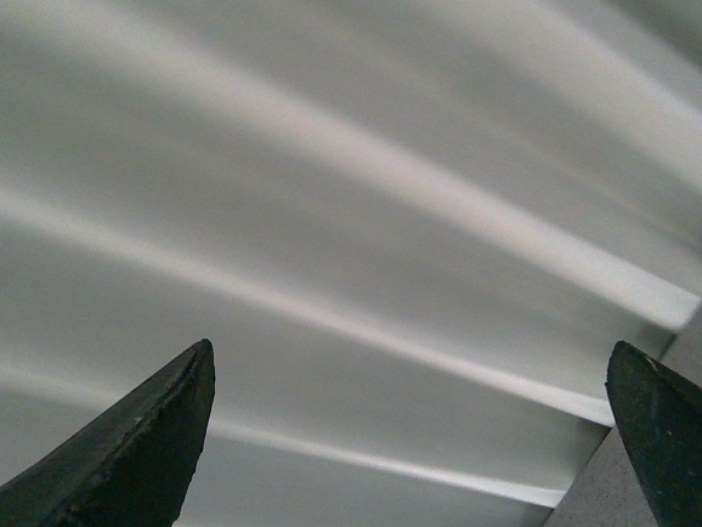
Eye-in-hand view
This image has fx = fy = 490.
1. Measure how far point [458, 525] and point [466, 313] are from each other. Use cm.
30.7 cm.
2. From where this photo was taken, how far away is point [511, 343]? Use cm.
51.5 cm.
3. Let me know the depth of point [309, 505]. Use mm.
539 mm.
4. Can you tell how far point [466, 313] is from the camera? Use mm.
491 mm.
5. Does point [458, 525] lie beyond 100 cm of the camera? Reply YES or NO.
NO.
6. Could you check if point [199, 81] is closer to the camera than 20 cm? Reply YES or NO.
NO.
